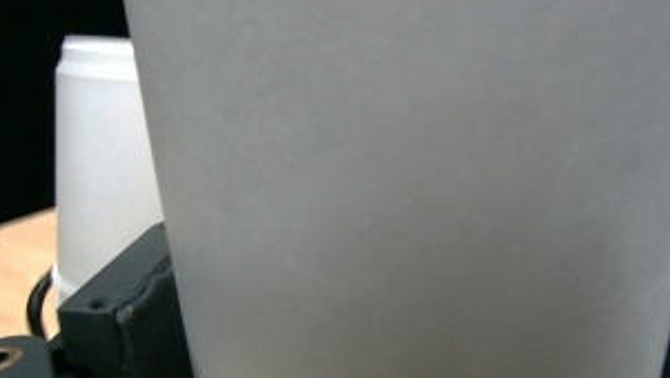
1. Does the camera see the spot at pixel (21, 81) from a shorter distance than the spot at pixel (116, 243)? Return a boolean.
false
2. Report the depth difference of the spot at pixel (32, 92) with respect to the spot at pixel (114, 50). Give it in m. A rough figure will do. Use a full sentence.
Seen from the camera, the spot at pixel (32, 92) lies further off than the spot at pixel (114, 50) by about 1.05 m.
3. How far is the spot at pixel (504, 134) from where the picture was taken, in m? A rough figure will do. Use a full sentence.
From where the picture was taken, the spot at pixel (504, 134) is about 0.04 m away.
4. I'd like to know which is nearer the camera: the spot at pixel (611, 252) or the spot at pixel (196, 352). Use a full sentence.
Of the spot at pixel (611, 252) and the spot at pixel (196, 352), the one in front from the camera's view is the spot at pixel (611, 252).
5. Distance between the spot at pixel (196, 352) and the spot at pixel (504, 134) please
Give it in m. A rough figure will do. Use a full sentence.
The distance separating the spot at pixel (196, 352) and the spot at pixel (504, 134) is roughly 0.05 m.
